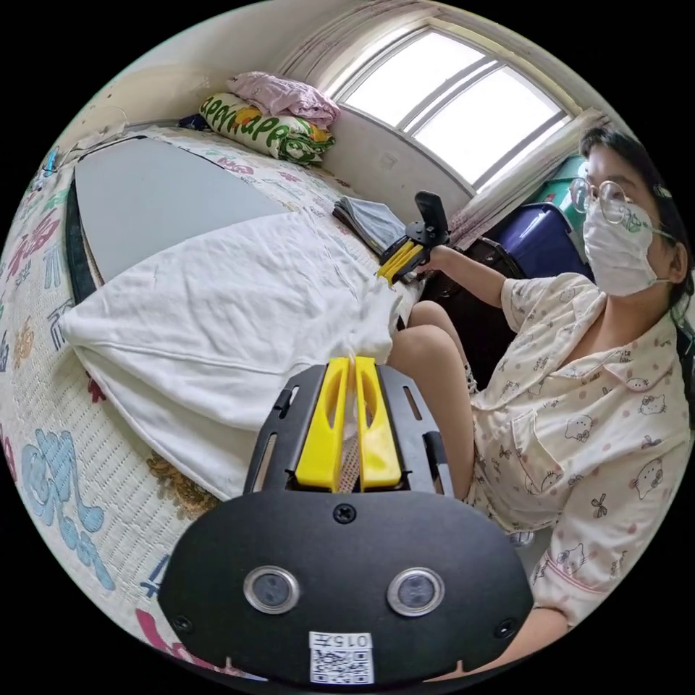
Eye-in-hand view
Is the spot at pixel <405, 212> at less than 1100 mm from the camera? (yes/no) no
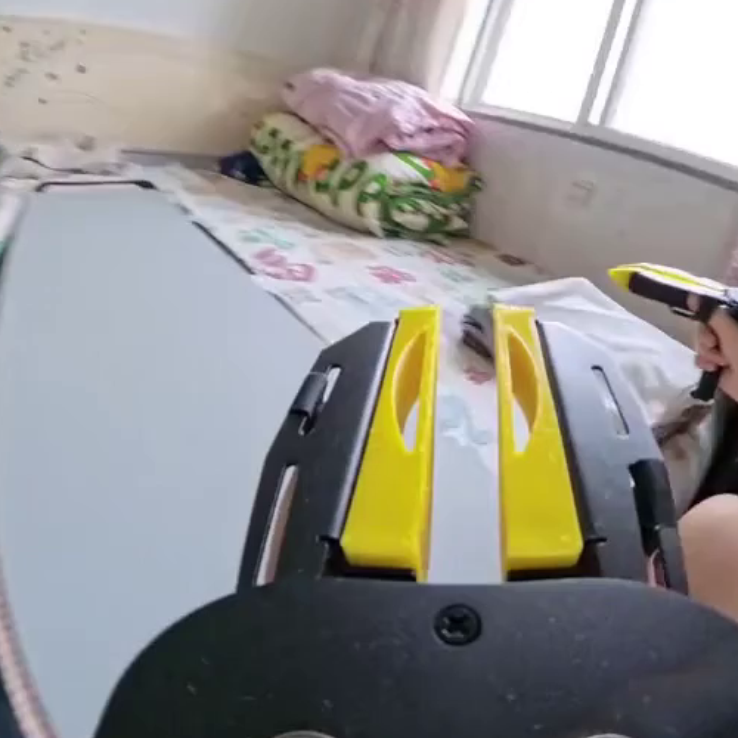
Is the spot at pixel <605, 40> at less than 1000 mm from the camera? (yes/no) no
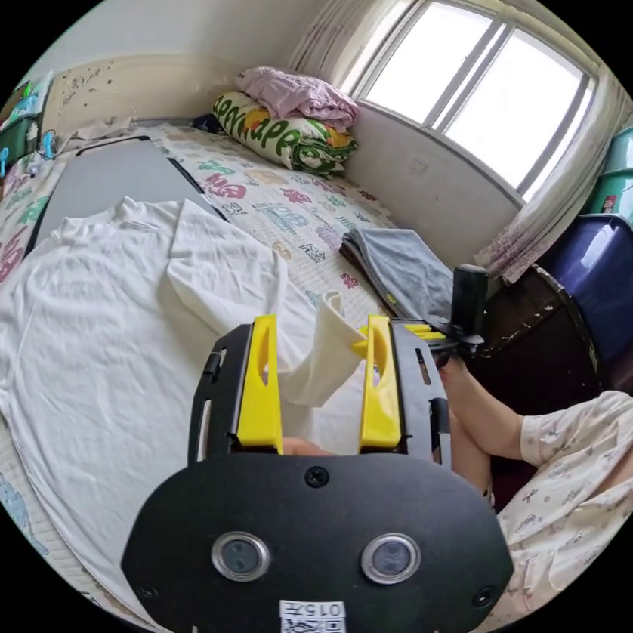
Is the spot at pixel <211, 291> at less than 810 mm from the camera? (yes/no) yes
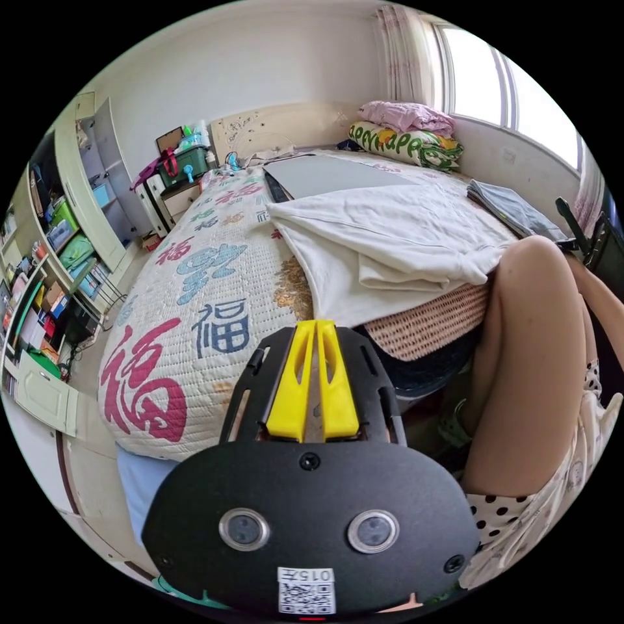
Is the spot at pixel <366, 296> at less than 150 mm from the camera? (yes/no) no
